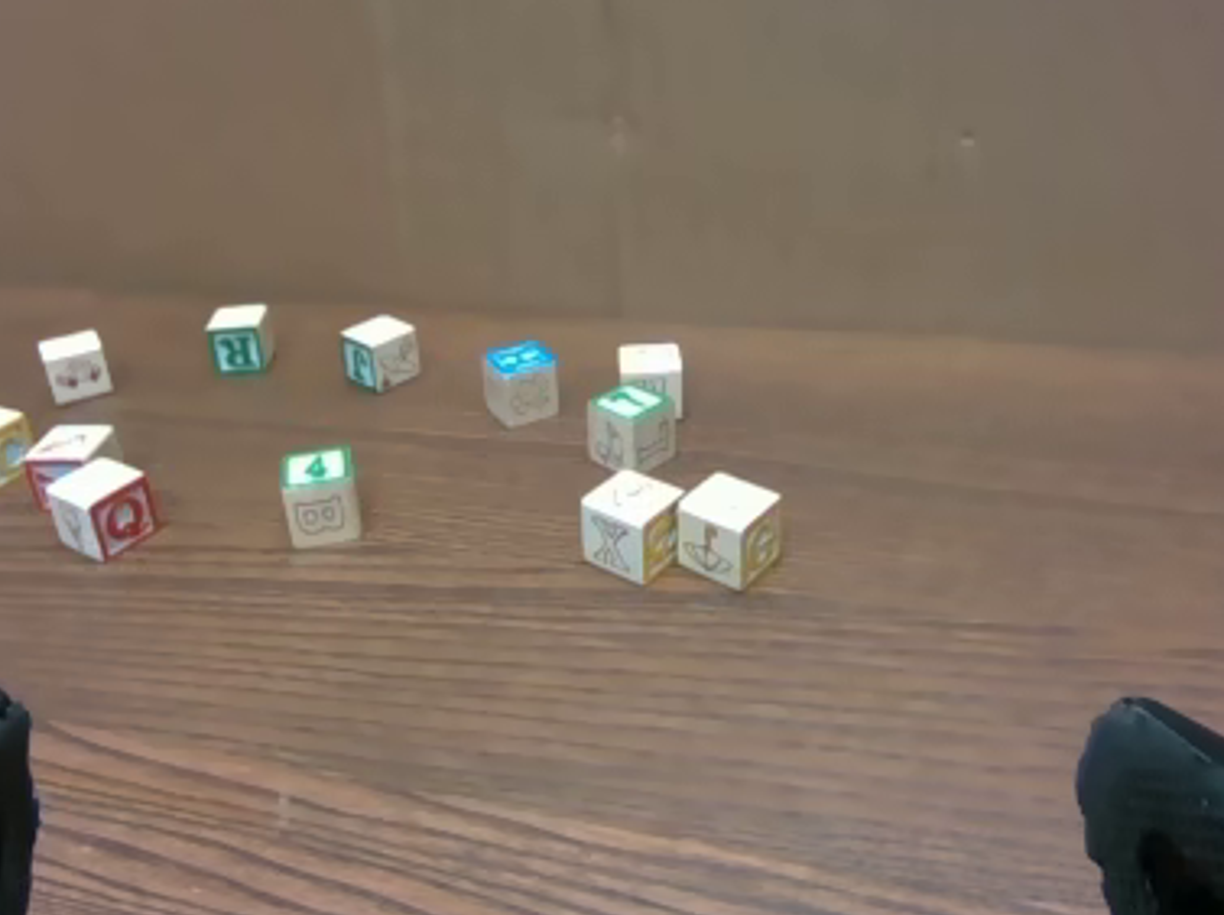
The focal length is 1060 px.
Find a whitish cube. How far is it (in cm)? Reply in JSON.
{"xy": [631, 504], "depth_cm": 40.7}
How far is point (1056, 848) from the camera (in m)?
0.292
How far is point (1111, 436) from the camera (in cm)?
48.8
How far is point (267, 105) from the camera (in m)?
0.666
